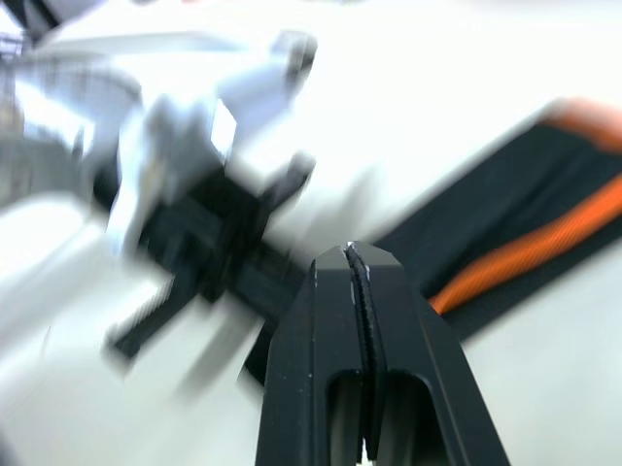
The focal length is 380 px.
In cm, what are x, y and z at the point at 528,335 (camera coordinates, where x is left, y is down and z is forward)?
(-9.1, 4.4, 15.8)

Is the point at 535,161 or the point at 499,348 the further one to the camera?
the point at 535,161

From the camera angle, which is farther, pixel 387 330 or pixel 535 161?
pixel 535 161

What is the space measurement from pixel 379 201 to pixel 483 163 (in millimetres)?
64

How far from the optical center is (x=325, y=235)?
0.725 feet

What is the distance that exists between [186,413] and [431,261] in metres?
0.137

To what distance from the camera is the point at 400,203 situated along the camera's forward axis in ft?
0.726

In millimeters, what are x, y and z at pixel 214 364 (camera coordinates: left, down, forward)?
(48, 67, 189)

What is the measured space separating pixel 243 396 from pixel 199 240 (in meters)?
0.079

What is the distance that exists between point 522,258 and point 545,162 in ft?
0.219

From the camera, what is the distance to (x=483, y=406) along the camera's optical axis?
2.20 inches

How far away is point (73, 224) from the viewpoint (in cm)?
29.2

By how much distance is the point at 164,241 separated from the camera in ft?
0.486

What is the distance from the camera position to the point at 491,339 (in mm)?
162

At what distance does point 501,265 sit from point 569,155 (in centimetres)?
8.3

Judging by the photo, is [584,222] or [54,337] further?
[54,337]

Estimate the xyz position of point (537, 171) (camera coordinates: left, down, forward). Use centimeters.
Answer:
(-12.3, -3.2, 20.5)

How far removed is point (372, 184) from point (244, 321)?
112 millimetres

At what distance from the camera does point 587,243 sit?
0.176 metres

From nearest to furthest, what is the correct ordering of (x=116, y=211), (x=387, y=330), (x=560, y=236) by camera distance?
(x=387, y=330) → (x=116, y=211) → (x=560, y=236)

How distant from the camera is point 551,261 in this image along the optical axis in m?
0.175

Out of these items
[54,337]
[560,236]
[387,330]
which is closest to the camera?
[387,330]

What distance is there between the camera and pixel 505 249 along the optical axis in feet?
0.600
